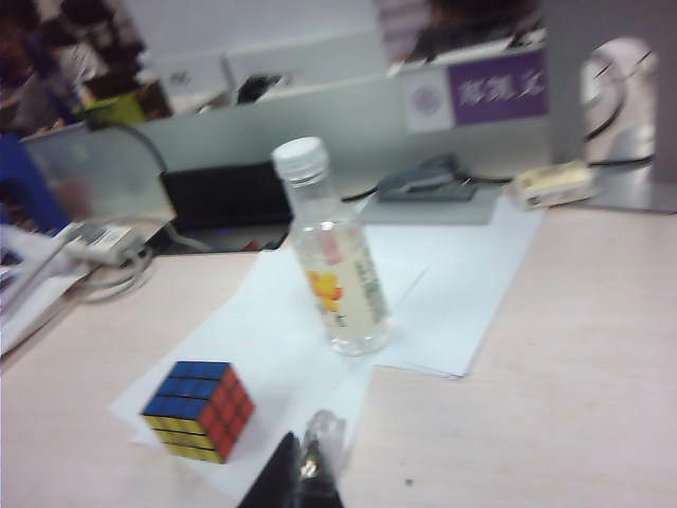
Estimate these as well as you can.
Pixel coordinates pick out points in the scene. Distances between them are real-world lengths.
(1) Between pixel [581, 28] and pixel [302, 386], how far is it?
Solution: Approx. 46.2 cm.
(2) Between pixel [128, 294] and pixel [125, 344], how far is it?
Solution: Approx. 11.4 cm.
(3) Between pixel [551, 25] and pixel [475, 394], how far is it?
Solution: Approx. 39.6 cm.
